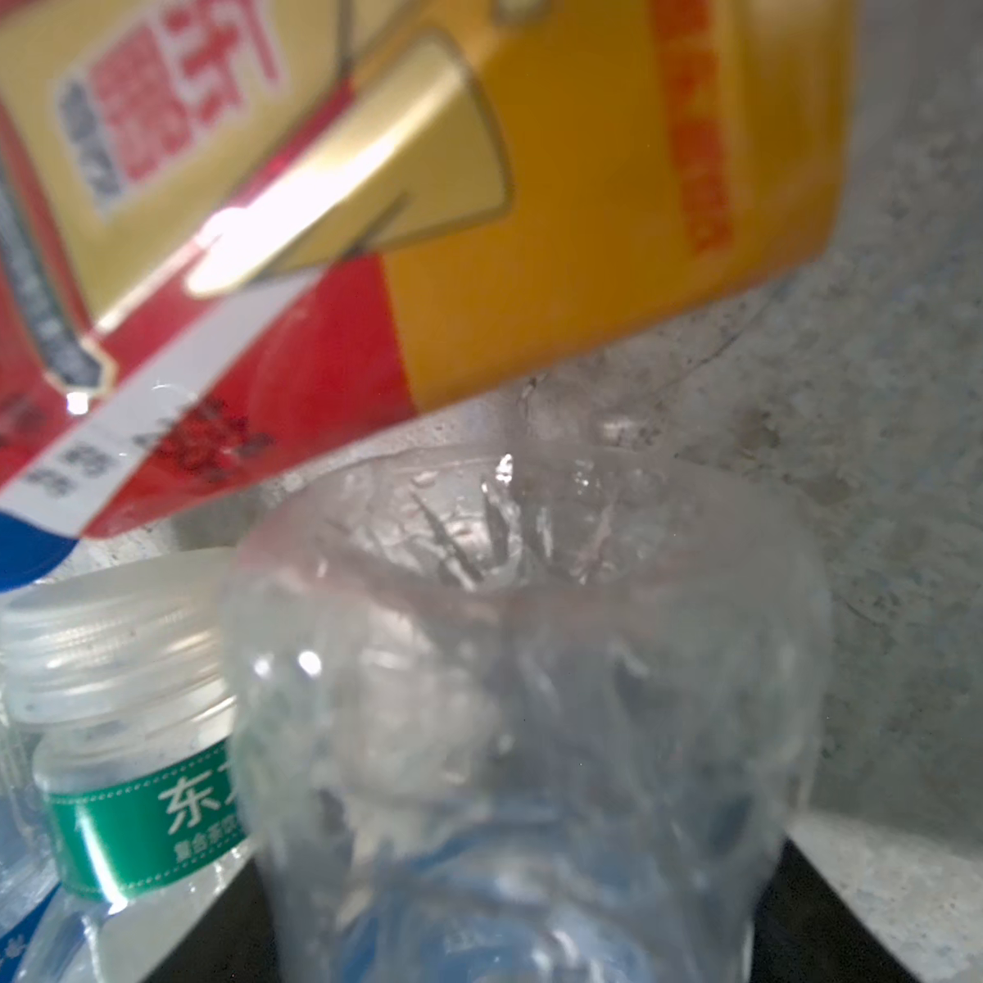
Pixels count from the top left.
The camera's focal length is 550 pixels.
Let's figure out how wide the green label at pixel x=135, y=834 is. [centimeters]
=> 1.8 centimeters.
